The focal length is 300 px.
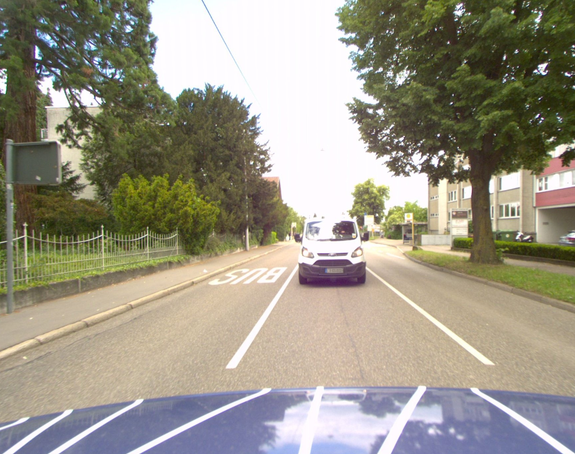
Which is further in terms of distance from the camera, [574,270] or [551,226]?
[551,226]

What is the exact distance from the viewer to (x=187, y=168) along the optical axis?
19.2 m

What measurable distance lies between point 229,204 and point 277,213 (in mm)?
11784

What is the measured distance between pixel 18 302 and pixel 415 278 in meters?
10.5

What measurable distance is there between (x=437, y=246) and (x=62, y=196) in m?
27.2

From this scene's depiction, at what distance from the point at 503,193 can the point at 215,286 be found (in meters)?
35.7

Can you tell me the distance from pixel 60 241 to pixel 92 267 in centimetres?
915

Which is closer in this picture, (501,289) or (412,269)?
(501,289)

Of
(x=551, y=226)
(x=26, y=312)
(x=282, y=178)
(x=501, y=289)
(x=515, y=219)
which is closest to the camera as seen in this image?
(x=26, y=312)

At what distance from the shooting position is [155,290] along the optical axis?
9.09 m

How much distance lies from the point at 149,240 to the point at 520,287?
1182 cm

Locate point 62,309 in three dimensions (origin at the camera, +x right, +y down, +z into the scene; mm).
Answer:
(-4829, 1805, 7099)

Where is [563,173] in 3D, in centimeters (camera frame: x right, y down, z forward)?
(2548, -491, 2523)

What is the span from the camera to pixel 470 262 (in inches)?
420

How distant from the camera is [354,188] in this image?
73.7 metres

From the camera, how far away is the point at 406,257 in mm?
18301

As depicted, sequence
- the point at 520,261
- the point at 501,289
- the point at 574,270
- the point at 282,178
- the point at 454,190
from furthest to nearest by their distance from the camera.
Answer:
the point at 282,178 > the point at 454,190 > the point at 520,261 > the point at 574,270 > the point at 501,289

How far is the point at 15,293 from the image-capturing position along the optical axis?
6.70 m

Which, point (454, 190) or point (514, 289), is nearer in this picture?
point (514, 289)

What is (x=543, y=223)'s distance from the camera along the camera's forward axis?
91.3ft

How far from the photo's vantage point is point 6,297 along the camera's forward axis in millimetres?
6194

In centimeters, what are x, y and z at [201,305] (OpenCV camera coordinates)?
(-202, 191, 748)

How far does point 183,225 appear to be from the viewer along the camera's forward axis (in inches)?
543
